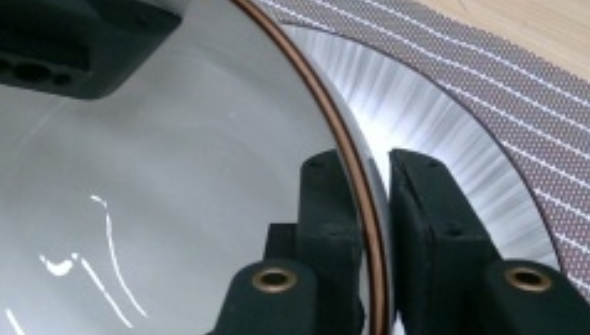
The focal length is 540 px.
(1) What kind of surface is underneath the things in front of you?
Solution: They are on a woven, striped mat over a light wood-coloured surface.
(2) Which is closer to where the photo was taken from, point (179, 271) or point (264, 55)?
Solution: point (264, 55)
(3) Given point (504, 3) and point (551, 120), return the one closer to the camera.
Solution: point (551, 120)
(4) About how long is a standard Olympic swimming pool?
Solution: A standard Olympic swimming pool is 50 metres long.
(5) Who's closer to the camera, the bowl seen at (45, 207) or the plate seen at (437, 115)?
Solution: bowl
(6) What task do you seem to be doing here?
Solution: Gripping a dish by its rim
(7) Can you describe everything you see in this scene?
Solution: Dark gripper fingers sit on either side of the brown rim of a shiny grey dish that fills much of the view. Behind it is a pale round plate-like object with fine radiating lines, on a woven mat with white stripes. A bit of light wood-coloured surface shows in the top right corner.
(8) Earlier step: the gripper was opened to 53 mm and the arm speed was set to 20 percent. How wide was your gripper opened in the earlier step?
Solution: The gripper was opened to 53 mm.
